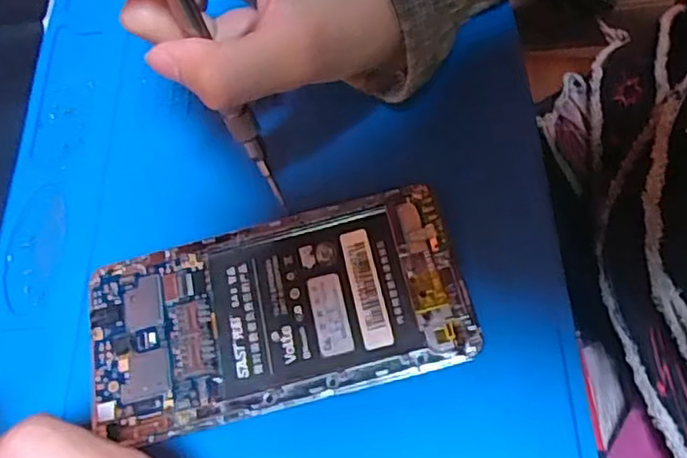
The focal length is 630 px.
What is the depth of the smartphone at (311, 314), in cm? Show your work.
Opposite edges: (93, 364), (460, 269)
Actual size across the view ~ 14.2 cm
Size in pixels = sqrt((460 - 93)**2 + (364 - 269)**2) = 379 px
Depth = focal length * actual size / size in pixels = 630 * 14.2 / 379 = 23.6 cm
